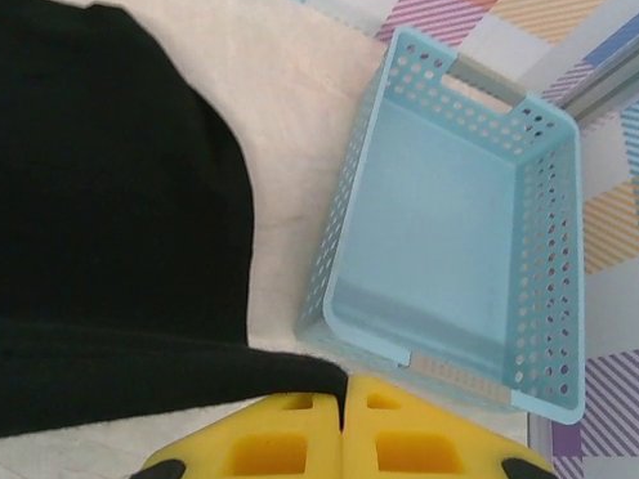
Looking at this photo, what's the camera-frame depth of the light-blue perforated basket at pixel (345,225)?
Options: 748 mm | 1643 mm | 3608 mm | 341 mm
341 mm
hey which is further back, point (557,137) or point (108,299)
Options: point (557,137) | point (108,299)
point (557,137)
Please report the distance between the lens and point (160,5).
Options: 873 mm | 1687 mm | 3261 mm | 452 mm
452 mm
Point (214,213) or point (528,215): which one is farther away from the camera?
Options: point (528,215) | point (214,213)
point (528,215)
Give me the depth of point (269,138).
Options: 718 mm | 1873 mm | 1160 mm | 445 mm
445 mm
